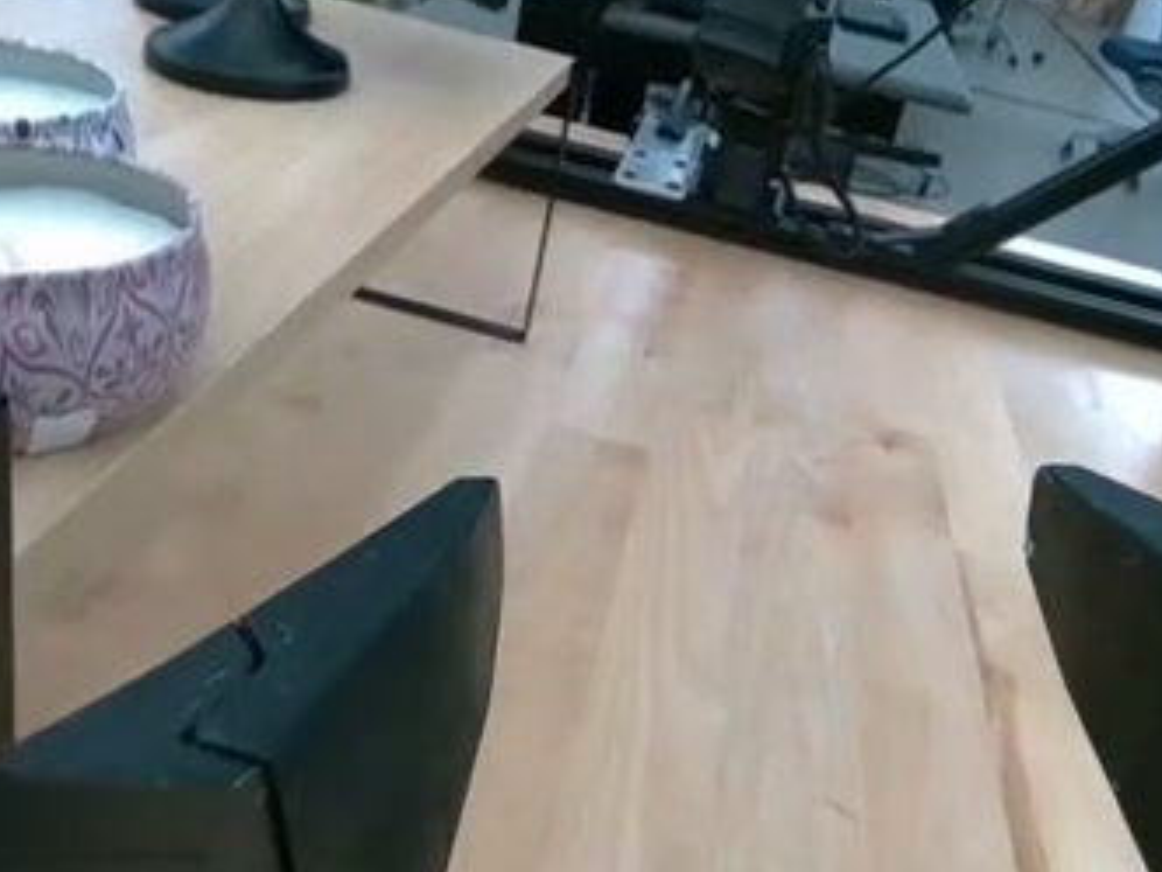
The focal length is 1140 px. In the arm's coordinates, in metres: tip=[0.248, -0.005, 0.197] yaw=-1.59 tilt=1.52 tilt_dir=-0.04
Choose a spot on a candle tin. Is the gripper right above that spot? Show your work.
Candle tin: pixel (26, 92)
Spot straight below the gripper: below the picture
Gap right in the picture ≈ -0.145 m
Gap up in the picture ≈ 0.153 m
Picture right, in the arm's axes = (cos(yaw), sin(yaw)) = (cos(-1.59), sin(-1.59)) = (-0.019, -1.000)
Picture up, in the arm's axes = (-sin(yaw), cos(yaw)) = (1.000, -0.019)
Move = gap right × picture right + gap up × picture up = -0.145 × (-0.019, -1.000) + 0.153 × (1.000, -0.019) = (0.156, 0.142) m
Target = tip + move = (0.248, -0.005) + (0.156, 0.142) = (0.404, 0.137) m
Length of the move = √(0.156² + 0.142²) = 0.211 m
Lined up (within 0.02 m)? 0.211 ≥ 0.02, so no
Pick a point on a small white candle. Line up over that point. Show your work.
Small white candle: pixel (19, 229)
Spot straight below the gripper: below the picture
Gap right in the picture ≈ -0.116 m
Gap up in the picture ≈ 0.093 m
Picture right, in the arm's axes = (cos(yaw), sin(yaw)) = (cos(-1.59), sin(-1.59)) = (-0.019, -1.000)
Picture up, in the arm's axes = (-sin(yaw), cos(yaw)) = (1.000, -0.019)
Move = gap right × picture right + gap up × picture up = -0.116 × (-0.019, -1.000) + 0.093 × (1.000, -0.019) = (0.095, 0.114) m
Target = tip + move = (0.248, -0.005) + (0.095, 0.114) = (0.343, 0.109) m
Length of the move = √(0.095² + 0.114²) = 0.148 m
Lined up before the move (within 0.02 m)? 0.148 ≥ 0.02, so no
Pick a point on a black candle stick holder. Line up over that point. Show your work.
Black candle stick holder: pixel (243, 50)
Spot straight below the gripper: below the picture
Gap right in the picture ≈ -0.141 m
Gap up in the picture ≈ 0.288 m
Picture right, in the arm's axes = (cos(yaw), sin(yaw)) = (cos(-1.59), sin(-1.59)) = (-0.019, -1.000)
Picture up, in the arm's axes = (-sin(yaw), cos(yaw)) = (1.000, -0.019)
Move = gap right × picture right + gap up × picture up = -0.141 × (-0.019, -1.000) + 0.288 × (1.000, -0.019) = (0.291, 0.136) m
Target = tip + move = (0.248, -0.005) + (0.291, 0.136) = (0.539, 0.131) m
Length of the move = √(0.291² + 0.136²) = 0.321 m
Lined up before the move (within 0.02 m)? 0.321 ≥ 0.02, so no
